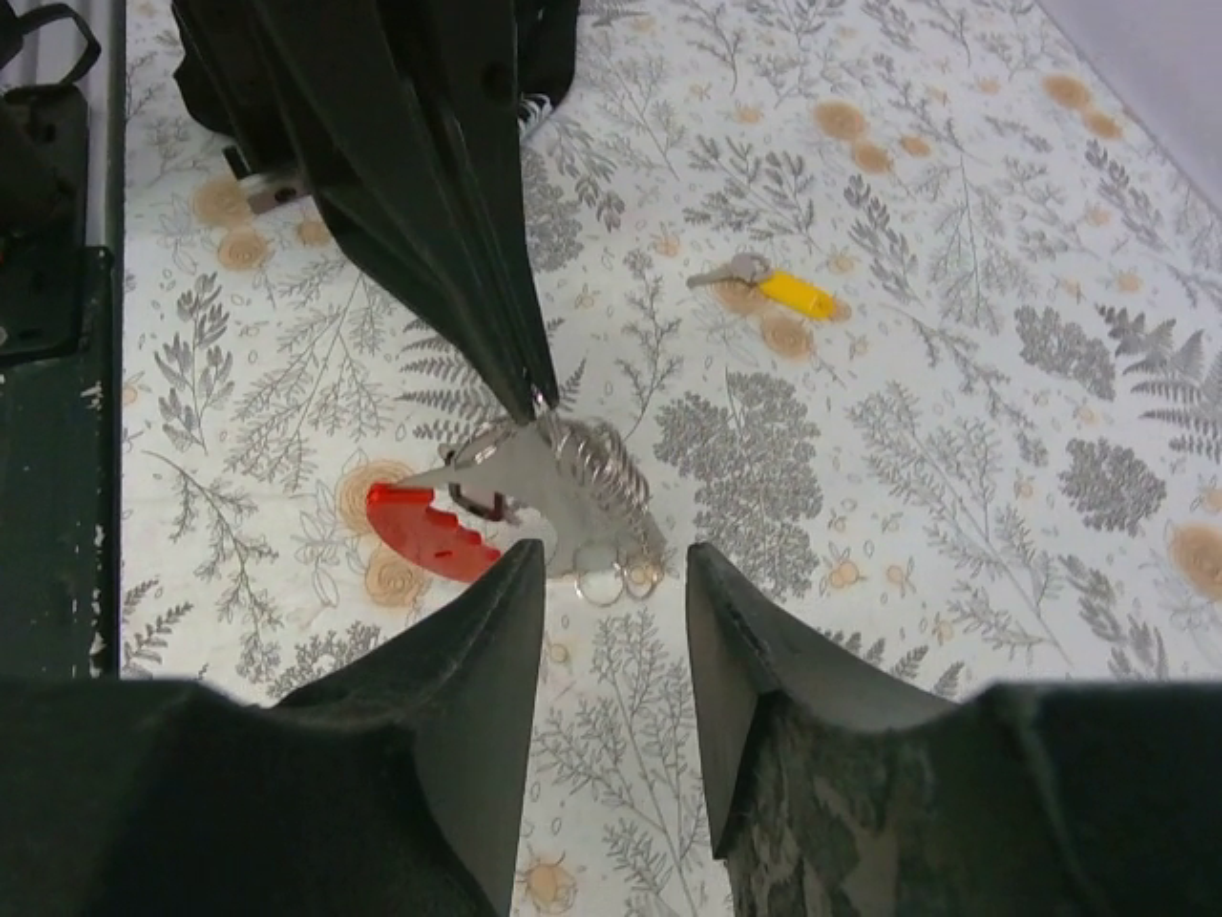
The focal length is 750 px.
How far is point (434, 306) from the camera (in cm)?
20.3
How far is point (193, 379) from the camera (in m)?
0.37
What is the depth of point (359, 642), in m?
0.32
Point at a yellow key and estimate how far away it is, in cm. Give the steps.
Location: (791, 291)
Endpoints: (765, 279), (836, 312)
Size in pixels = sqrt((836 - 765)**2 + (312 - 279)**2) = 78 px
True size ~ 4.6 cm
Depth = focal length * true size / size in pixels = 750 * 4.6 / 78 = 44.2 cm
